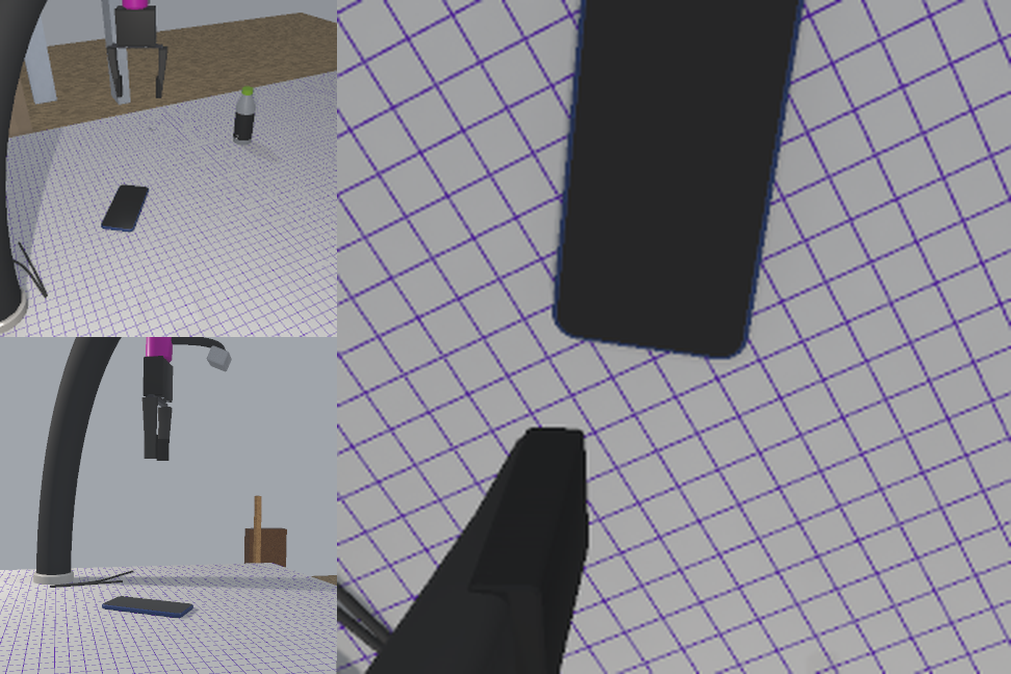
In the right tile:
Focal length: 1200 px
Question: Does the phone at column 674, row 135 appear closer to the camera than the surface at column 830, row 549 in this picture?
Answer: Yep.

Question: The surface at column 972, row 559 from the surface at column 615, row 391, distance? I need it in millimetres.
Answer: 161mm.

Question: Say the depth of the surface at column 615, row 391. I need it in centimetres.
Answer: 46.6cm.

